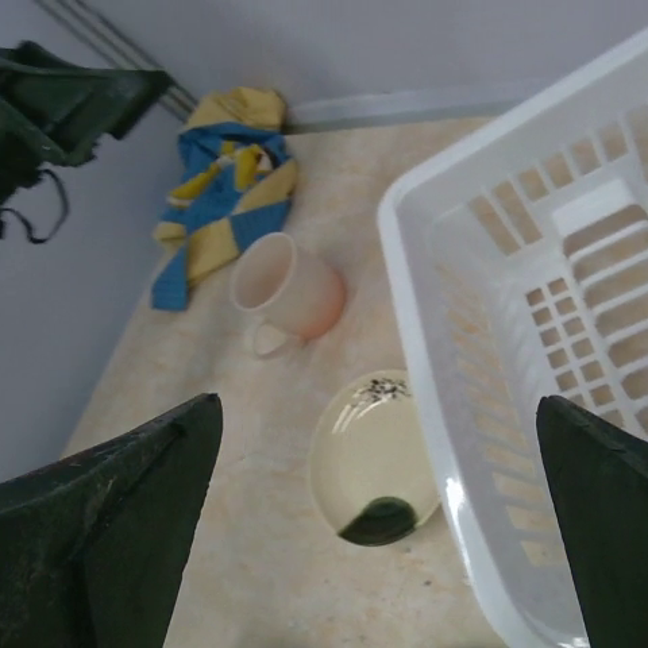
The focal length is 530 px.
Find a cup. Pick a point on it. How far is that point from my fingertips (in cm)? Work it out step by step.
Where the fingertips would meet: pixel (380, 400), depth ≈ 14.9 cm
Cup: pixel (284, 304), depth ≈ 50.5 cm
Forward = object depth - fingertip depth = 50.5 - 14.9 = 35.6 cm
Right of the fingertips ≈ -10.1 cm
Down from the fingertips ≈ -4.3 cm
Distance = √(forward² + right² + down²) = √(35.6² + (-10.1)² + (-4.3)²) = 37.3 cm
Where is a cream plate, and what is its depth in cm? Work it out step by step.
Location: (371, 475)
Opposite edges: (347, 386), (387, 543)
Apparent size = √((387 - 347)² + (543 - 386)²) = 162 px
Physical size ≈ 14.9 cm
Distance = focal length × physical size / apparent size = 530 × 14.9 / 162 = 48.7 cm
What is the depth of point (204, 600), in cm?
51.6
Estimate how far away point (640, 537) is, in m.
0.090
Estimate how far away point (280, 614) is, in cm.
46.3
